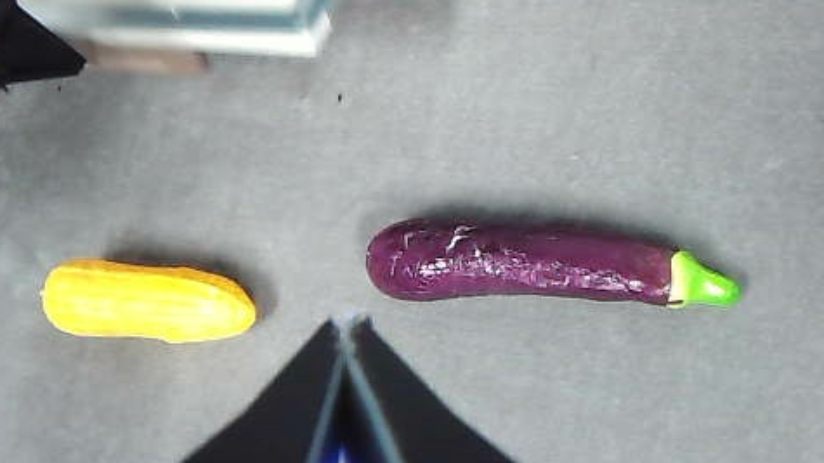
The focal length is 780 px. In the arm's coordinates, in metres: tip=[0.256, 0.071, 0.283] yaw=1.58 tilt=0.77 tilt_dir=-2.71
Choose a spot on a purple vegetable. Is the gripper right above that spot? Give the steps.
Purple vegetable: pixel (420, 259)
Going straight down, the gripper lands at: (558, 409)
Error right in the image ~ -0.054 m
Error up in the image ~ 0.069 m
Image right, in the arm's axes = (cos(yaw), sin(yaw)) = (cos(1.58), sin(1.58)) = (-0.009, 1.000)
Image up, in the arm's axes = (-sin(yaw), cos(yaw)) = (-1.000, -0.009)
Move = error right * image right + error up * image up = -0.054 * (-0.009, 1.000) + 0.069 * (-1.000, -0.009) = (-0.069, -0.055) m
Target = tip + move = (0.256, 0.071) + (-0.069, -0.055) = (0.187, 0.016) m
Length of the move = sqrt((-0.069)**2 + (-0.055)**2) = 0.088 m
Lined up (within 0.02 m)? 0.088 >= 0.02, so no
